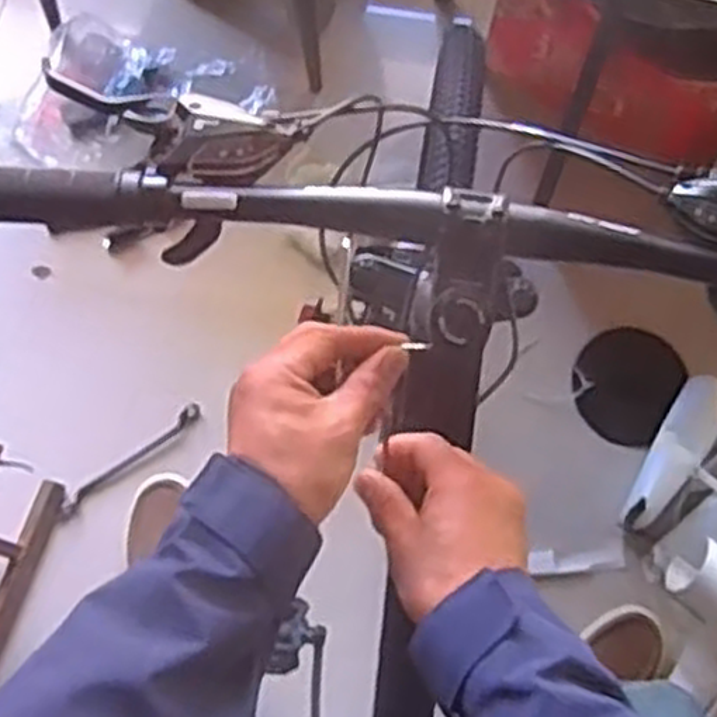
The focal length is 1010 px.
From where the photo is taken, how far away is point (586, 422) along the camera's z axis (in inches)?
55.84

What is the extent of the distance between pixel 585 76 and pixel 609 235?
0.69 meters

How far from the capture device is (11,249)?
147.9 centimetres

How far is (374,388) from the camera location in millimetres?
595

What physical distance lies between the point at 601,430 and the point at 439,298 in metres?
0.89

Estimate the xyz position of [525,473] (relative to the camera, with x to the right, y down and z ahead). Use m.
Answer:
(0.235, 0.153, 1.425)

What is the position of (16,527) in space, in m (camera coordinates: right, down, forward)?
(-0.435, 0.209, 1.381)

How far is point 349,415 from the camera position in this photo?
22.78 inches

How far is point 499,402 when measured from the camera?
4.679 ft

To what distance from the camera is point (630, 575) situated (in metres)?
1.35

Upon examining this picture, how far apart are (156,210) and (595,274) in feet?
3.07

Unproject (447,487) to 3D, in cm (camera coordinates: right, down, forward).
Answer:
(5.4, 7.3, 60.6)

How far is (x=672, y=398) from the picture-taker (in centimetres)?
140.2

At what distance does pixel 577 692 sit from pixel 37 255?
1157mm

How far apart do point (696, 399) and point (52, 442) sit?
907mm

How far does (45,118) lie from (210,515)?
1140 mm

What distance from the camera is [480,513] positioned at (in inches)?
23.23

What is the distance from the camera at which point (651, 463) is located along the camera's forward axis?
1318mm
